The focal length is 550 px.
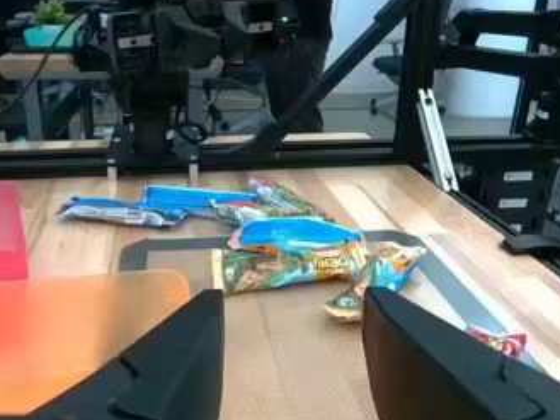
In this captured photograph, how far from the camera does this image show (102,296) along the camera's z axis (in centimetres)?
33.9

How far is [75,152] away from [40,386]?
1.586 ft

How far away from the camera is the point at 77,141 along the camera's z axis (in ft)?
2.838

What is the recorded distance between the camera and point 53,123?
2.428 metres

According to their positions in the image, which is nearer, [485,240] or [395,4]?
[485,240]

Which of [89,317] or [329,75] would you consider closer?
[89,317]

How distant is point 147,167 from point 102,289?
1.342 ft

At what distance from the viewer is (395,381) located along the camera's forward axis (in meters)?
0.088

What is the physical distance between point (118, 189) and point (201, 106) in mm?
210

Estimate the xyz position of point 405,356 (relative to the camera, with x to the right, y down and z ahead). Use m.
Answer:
(0.019, 0.022, 0.083)

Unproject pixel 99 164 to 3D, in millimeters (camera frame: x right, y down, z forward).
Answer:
(-244, -62, 731)

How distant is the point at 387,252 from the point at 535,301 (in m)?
0.124

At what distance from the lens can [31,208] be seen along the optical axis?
2.015 ft

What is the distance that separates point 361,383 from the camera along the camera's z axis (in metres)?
0.358

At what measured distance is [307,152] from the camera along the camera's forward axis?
0.796 metres

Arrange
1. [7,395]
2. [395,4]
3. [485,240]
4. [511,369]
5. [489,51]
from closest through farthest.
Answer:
1. [511,369]
2. [7,395]
3. [485,240]
4. [395,4]
5. [489,51]

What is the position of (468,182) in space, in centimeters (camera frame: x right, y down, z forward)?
(27.4, -3.9, 82.1)

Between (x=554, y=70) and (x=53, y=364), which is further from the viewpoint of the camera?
(x=554, y=70)

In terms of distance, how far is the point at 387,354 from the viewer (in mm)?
91

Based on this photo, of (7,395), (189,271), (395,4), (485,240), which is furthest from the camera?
(395,4)

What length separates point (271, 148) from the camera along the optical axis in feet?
2.520

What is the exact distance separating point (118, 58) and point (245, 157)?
10.26 inches

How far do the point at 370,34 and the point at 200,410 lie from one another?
71.2 cm
